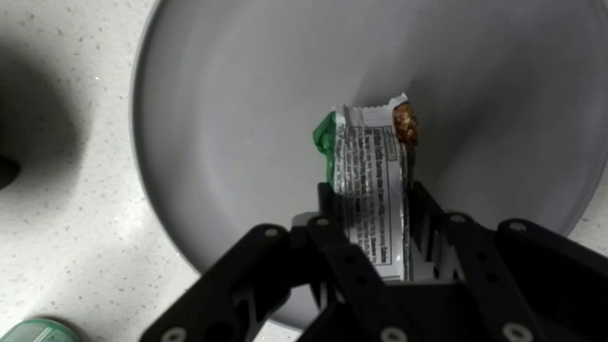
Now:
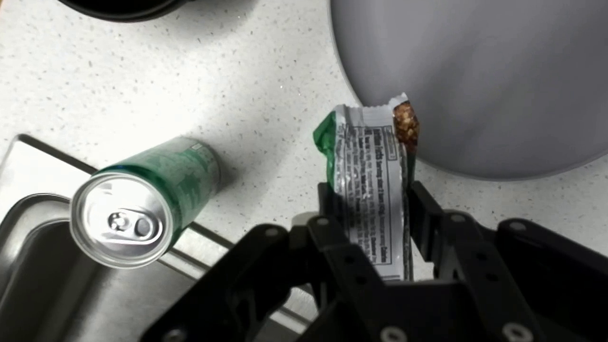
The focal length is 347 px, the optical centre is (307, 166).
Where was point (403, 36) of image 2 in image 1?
[246, 197]
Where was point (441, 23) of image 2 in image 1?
[285, 181]
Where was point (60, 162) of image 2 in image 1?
out of view
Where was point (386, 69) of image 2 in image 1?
[234, 232]
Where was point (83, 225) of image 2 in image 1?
out of view
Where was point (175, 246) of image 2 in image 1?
out of view
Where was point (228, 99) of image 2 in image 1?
[74, 275]
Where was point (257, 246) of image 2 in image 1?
on the gripper
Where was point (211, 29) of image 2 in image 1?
[36, 209]
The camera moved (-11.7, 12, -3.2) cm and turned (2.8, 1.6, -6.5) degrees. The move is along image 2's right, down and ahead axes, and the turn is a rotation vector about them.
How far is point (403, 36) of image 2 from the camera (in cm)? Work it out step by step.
Match in image 1: (246, 197)
Lens distortion: small
Corrected for the turn = (246, 197) rotated by (-2.8, -1.6, 6.5) degrees = (232, 207)
Shift in x = 232 − 403 = -171 px
Pixels from centre = 232 − 307 = -75 px
Depth = (focal length × move right − pixels from centre × move ahead) / shift = (347 × (-11.7) − (-75) × (-3.2)) / (-171) = (-4059.9 − 240) / (-171) = -4299.9 / (-171) = 25.1 cm
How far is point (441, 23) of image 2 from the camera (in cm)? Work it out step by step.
Match in image 1: (285, 181)
Lens distortion: small
Corrected for the turn = (285, 181) rotated by (-2.8, -1.6, 6.5) degrees = (273, 195)
Shift in y = 195 − 23 = 172 px
Pixels from centre = 195 − 166 = 29 px
Depth = (focal length × move down − pixels from centre × move ahead) / shift = (347 × 12 − 29 × (-3.2)) / 172 = (4164 − (-92.8)) / 172 = 4256.8 / 172 = 24.7 cm
